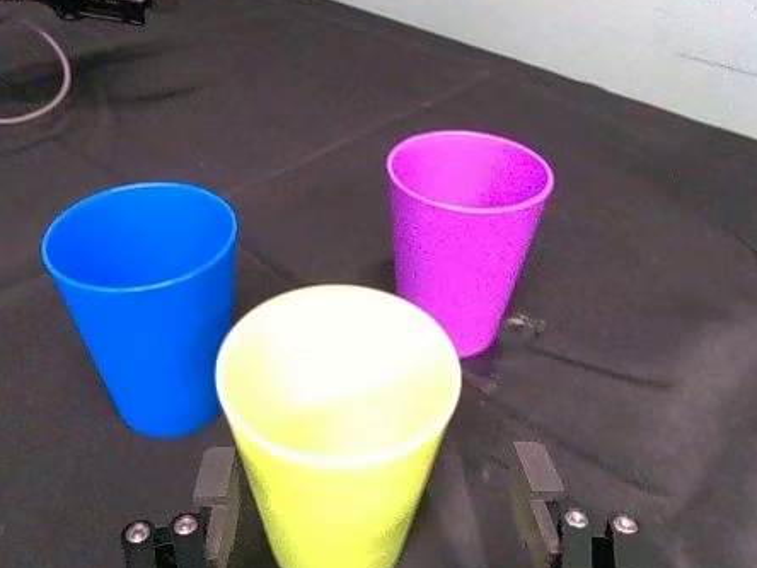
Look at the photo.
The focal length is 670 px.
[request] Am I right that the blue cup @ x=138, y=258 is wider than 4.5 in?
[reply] no
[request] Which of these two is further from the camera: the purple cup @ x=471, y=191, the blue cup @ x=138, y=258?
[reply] purple cup
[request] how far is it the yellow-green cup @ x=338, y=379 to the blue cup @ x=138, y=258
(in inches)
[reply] 4.0
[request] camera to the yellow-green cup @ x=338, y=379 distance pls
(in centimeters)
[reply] 20.2
